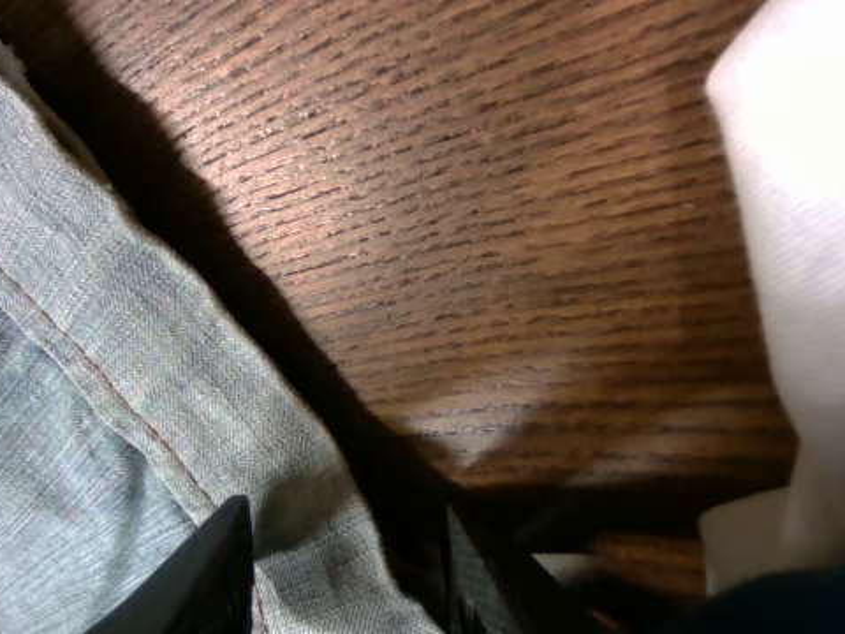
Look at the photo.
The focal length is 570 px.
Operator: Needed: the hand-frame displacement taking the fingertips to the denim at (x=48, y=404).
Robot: left 6 centimetres, up 1 centimetre and forward 3 centimetres
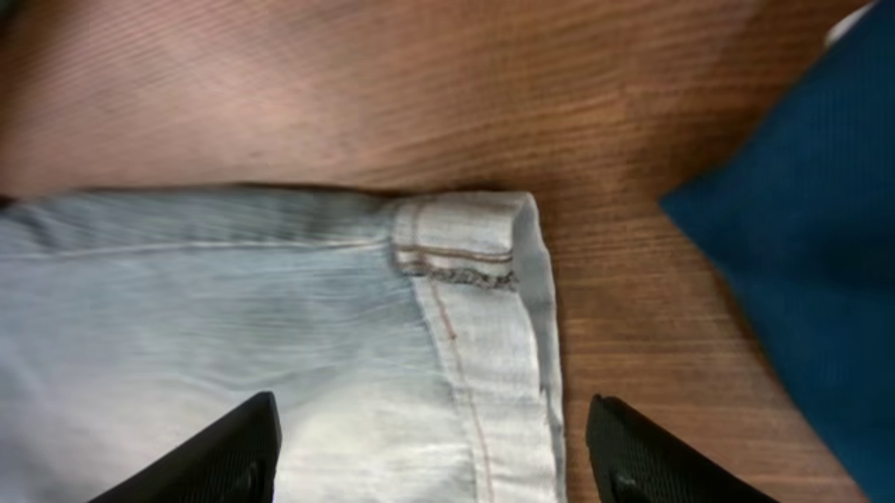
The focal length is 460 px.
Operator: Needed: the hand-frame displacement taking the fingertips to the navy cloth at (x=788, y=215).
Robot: right 8 centimetres, up 3 centimetres and forward 3 centimetres
